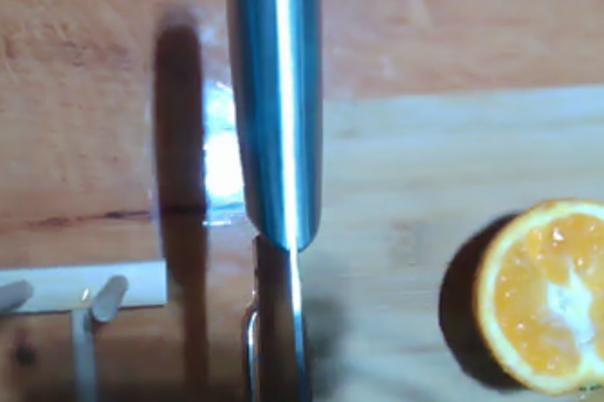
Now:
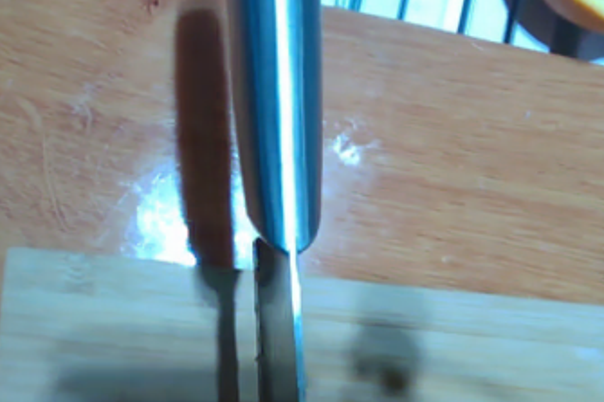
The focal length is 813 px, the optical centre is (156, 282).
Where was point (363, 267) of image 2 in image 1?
[592, 76]
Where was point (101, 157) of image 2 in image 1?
[340, 14]
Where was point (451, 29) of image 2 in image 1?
out of view
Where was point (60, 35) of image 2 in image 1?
out of view
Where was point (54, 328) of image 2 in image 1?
[333, 173]
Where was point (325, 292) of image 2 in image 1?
[572, 100]
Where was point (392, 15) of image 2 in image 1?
out of view
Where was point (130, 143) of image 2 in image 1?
out of view
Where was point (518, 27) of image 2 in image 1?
out of view
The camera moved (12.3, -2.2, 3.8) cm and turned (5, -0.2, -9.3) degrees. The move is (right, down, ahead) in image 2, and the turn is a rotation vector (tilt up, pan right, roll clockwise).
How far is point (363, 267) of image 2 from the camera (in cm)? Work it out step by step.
Same point in image 1: (592, 76)
Lens distortion: small
Corrected for the turn = (592, 76) rotated by (-5, 0.2, 9.3) degrees = (611, 221)
Parallax in x = 611 - 363 = 248 px
Pixels from centre = 611 - 156 = 455 px
Depth = (focal length · move right - pixels from centre · move ahead) / parallax = (813 · 12.3 - 455 · 3.8) / 248 = (9999.9 - 1729) / 248 = 8270.9 / 248 = 33.4 cm
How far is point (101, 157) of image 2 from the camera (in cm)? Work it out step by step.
Same point in image 1: (340, 14)
Lens distortion: small
Corrected for the turn = (340, 14) rotated by (-5, 0.2, 9.3) degrees = (373, 123)
Parallax in x = 373 - 101 = 272 px
Pixels from centre = 373 - 156 = 217 px
Depth = (focal length · move right - pixels from centre · move ahead) / parallax = (813 · 12.3 - 217 · 3.8) / 272 = (9999.9 - 824.6) / 272 = 9175.3 / 272 = 33.7 cm
